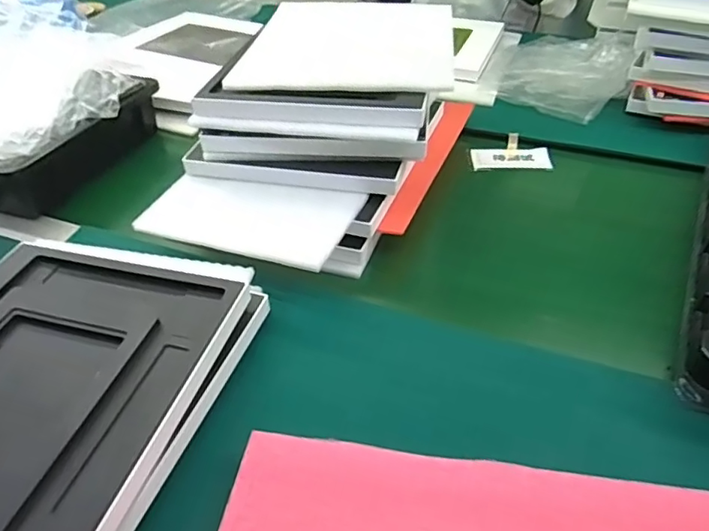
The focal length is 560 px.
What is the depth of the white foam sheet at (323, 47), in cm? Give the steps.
Edge pixels: (222, 80), (454, 83)
Real size ≈ 29.2 cm
Size in pixels = √((454 - 222)² + (83 - 80)²) = 232 px
Depth = focal length · real size / size in pixels = 560 · 29.2 / 232 = 70.5 cm
